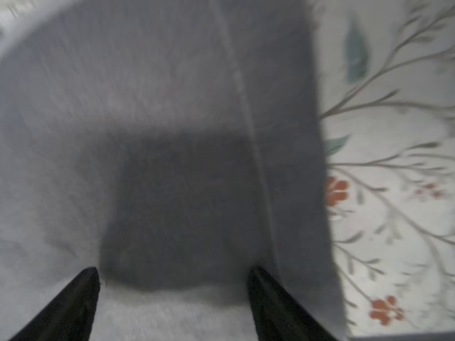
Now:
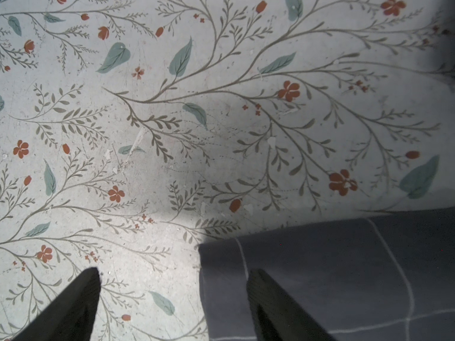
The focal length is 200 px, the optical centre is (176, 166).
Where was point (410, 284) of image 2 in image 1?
out of view
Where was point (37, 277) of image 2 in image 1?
out of view
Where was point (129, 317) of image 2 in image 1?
out of view
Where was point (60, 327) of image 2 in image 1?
on the gripper
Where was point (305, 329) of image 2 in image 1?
on the gripper
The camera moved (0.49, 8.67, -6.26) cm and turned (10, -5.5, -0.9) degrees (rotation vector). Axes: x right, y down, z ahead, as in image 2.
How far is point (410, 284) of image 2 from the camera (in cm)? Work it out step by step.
In image 1: out of view, so can't triangulate
Depth by eye ≈ 12.6 cm
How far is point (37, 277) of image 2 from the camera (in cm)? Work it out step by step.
In image 1: out of view, so can't triangulate
Depth by eye ≈ 19.0 cm
